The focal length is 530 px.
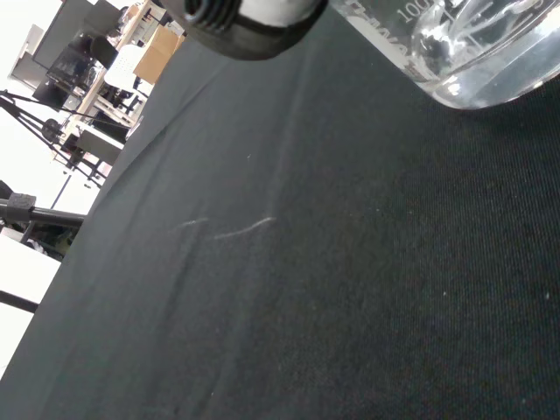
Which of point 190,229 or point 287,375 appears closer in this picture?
point 287,375

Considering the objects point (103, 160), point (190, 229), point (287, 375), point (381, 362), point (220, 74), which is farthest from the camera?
point (103, 160)

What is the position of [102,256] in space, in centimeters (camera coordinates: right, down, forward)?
(-15.6, 4.0, 46.7)

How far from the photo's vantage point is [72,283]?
20.27 inches

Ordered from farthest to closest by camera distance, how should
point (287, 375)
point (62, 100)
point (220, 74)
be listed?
point (62, 100) → point (220, 74) → point (287, 375)

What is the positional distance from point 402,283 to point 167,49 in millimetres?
2597

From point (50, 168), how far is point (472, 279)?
5.177 meters

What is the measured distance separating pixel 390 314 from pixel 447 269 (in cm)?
1.9

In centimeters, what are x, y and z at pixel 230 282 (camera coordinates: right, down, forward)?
(-2.1, 3.0, 22.2)

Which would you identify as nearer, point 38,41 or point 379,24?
point 379,24

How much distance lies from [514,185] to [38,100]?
5.509 metres

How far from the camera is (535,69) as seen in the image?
0.129m

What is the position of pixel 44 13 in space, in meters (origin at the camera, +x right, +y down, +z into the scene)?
(-2.394, -1.990, 5.428)

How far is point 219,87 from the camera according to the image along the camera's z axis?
45.3 centimetres

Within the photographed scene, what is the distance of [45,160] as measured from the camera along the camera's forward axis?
4.819 meters

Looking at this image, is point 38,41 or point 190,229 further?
point 38,41

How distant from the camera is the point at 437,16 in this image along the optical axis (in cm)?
12.9

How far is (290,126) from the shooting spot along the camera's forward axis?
0.263m

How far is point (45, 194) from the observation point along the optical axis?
15.585 feet

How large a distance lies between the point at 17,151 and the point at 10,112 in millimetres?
356

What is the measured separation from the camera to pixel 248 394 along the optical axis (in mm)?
167

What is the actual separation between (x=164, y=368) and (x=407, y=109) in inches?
5.76

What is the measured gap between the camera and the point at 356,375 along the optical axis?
13.2 cm
